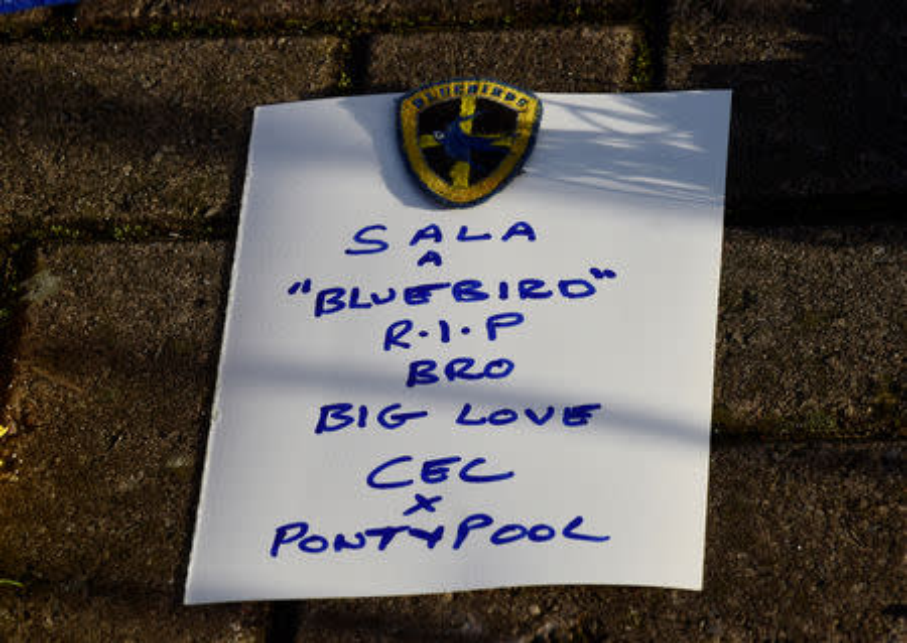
Prompt: What's the camera depth reading for the grey paving brick located at [508, 59]?
Response: About 27.4 inches

Prompt: Distance between the grey paving brick located at [508, 59] and the white paper note located at [468, 361] please
Response: About 5.8 inches

Prompt: What's the as-the-crow-flies distance from the club crest badge located at [466, 138] to the point at [190, 317]?
Response: About 5.6 inches

Prompt: need distance the point at [200, 307] to the point at [345, 174]
Response: About 3.5 inches

Prompt: Is the white paper note located at [468, 361] less than 30 inches away from where the picture was taken? Reply YES or NO.
Response: YES

Prompt: How far back from the lens is the club crest badge located at [466, 138]?
Response: About 26.2 inches

